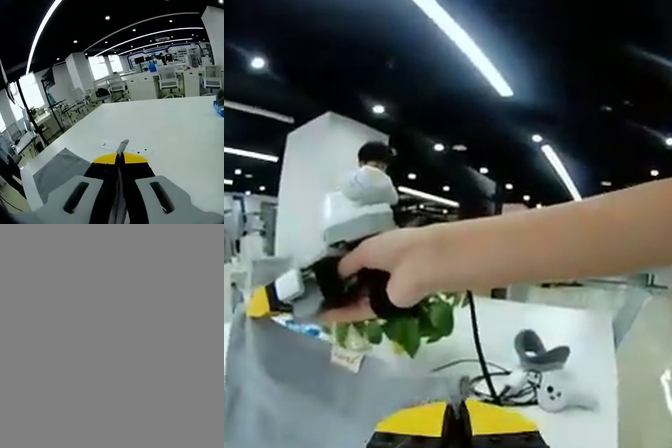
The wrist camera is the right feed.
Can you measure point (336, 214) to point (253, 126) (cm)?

483.7cm

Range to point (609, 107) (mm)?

3265mm

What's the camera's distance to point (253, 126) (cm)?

374.0cm

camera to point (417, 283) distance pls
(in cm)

21.9cm

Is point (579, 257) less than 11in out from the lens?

Yes

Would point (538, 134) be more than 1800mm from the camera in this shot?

Yes

